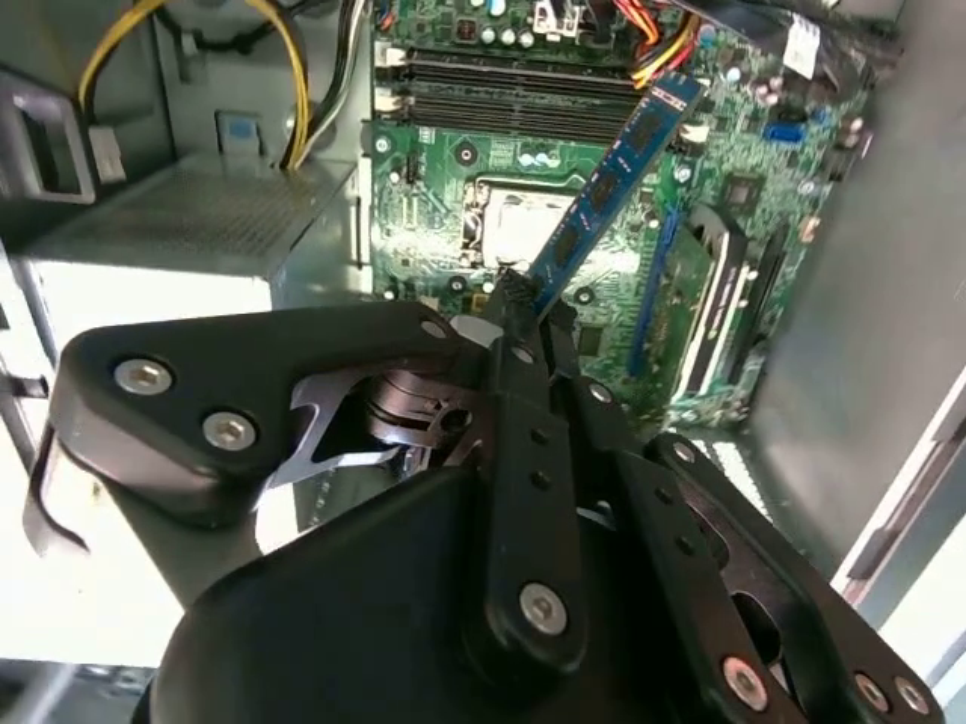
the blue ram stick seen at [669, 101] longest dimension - 60 millimeters
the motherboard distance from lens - 291 millimeters
